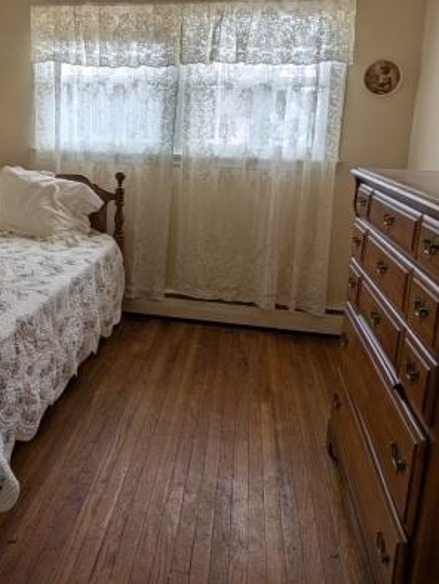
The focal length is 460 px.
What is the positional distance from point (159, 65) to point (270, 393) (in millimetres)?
2109

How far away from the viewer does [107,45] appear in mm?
2811

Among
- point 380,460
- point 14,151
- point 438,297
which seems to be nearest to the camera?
point 438,297

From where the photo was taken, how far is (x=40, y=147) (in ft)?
10.2

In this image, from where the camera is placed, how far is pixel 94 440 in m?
2.08

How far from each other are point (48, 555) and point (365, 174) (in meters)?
1.63

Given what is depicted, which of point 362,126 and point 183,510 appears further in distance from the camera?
point 362,126

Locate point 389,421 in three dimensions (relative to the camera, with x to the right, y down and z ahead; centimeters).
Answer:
(46, 35, 132)

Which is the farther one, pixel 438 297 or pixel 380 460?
pixel 380 460

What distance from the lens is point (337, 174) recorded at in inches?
115

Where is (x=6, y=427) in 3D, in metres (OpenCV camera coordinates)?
(-0.76, 0.47, 1.69)

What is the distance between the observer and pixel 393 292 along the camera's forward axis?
1339 mm

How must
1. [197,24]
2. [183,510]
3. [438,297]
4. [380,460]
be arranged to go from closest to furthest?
[438,297], [380,460], [183,510], [197,24]

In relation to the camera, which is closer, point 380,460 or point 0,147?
point 380,460

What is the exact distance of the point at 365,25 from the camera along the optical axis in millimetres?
2625

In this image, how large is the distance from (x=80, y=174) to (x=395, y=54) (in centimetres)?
218

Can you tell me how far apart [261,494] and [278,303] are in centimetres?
154

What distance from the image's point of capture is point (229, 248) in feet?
10.3

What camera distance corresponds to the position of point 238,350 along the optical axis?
2992mm

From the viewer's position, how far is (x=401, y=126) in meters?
2.78

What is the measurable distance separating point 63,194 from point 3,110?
0.89 m

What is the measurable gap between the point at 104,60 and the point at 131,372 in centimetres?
199

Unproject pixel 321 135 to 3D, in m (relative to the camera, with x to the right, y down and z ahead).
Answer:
(0.64, -0.99, 2.81)
